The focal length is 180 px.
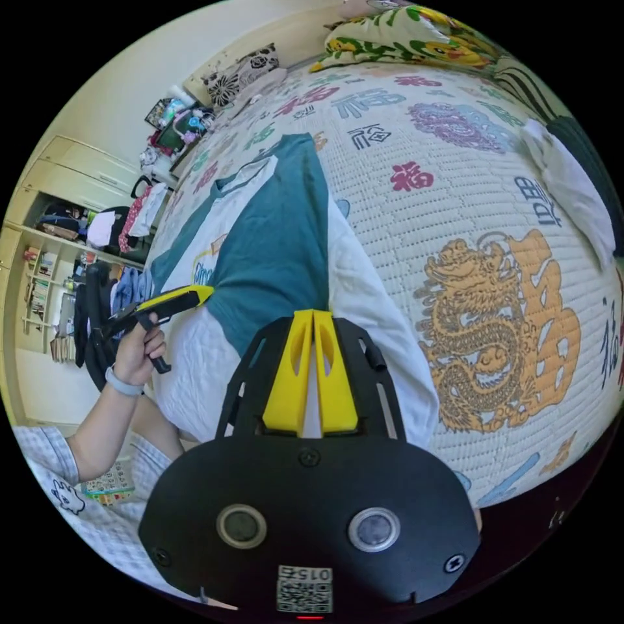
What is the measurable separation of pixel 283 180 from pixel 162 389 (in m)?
0.46

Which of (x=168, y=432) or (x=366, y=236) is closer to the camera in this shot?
(x=366, y=236)

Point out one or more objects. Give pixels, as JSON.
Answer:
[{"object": "orange dragon", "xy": [494, 325]}, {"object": "quilted bedspread", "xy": [416, 123]}]

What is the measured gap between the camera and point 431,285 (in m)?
0.11

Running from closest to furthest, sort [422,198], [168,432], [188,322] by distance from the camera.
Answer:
[422,198], [188,322], [168,432]

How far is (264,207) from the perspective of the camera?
0.664 ft

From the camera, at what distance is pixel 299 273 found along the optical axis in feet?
0.55

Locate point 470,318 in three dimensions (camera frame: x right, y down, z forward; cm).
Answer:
(11.0, 0.2, 9.7)

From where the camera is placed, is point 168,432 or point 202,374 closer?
point 202,374

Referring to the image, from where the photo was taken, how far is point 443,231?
112 millimetres

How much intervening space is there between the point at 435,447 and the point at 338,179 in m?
0.26

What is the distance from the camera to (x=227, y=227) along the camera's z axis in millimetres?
242

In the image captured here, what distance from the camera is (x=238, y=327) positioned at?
0.20 meters

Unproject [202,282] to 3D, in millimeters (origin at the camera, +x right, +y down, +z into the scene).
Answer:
(-169, -52, 255)

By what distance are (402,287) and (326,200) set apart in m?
0.11

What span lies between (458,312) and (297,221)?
6.62 inches

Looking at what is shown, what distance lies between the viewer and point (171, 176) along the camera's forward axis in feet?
3.45

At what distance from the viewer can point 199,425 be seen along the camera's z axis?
22.7 centimetres
